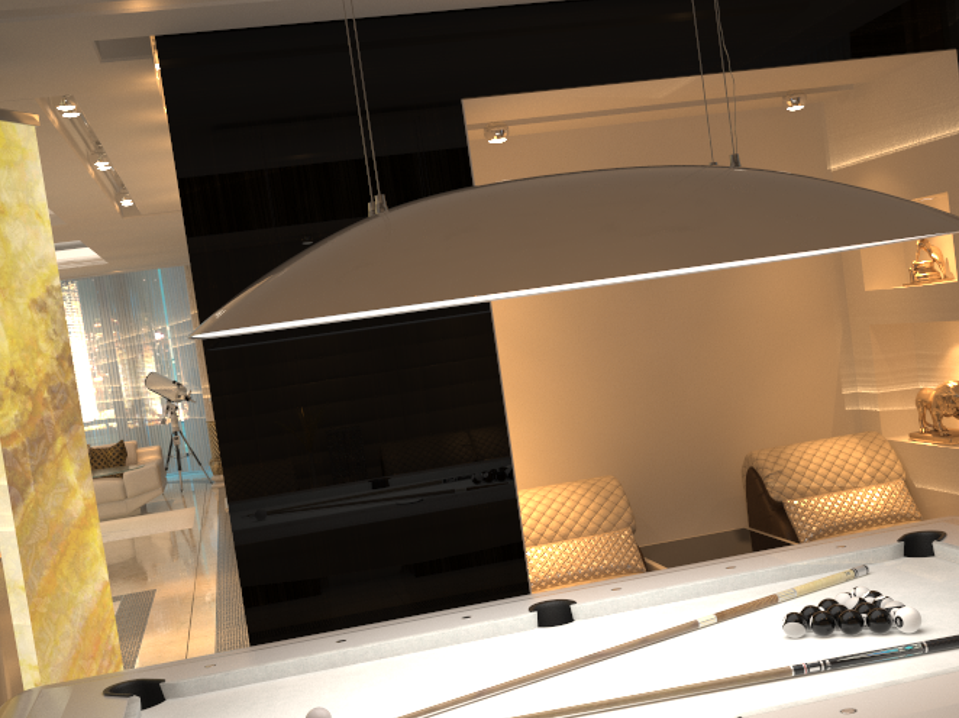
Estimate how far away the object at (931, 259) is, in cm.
549.8
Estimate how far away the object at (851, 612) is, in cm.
284.7
